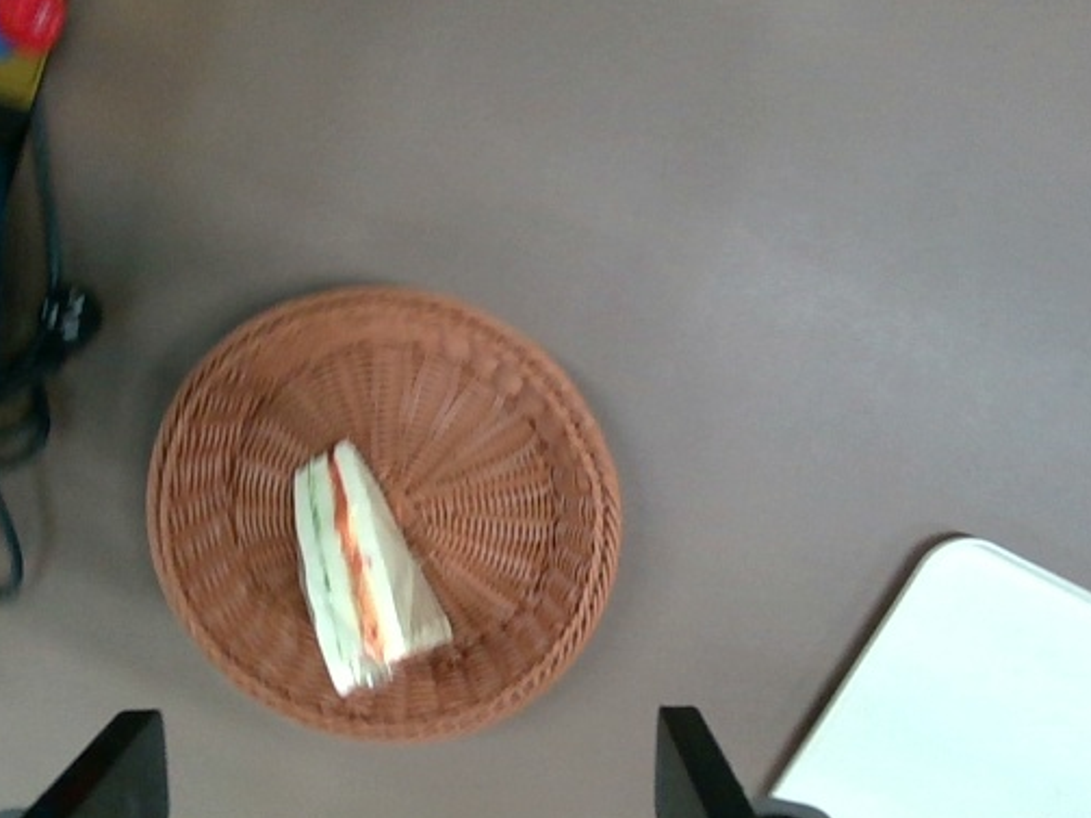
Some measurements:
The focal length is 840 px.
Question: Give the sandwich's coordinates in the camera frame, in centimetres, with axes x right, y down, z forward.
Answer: [-8.3, 9.1, 47.3]

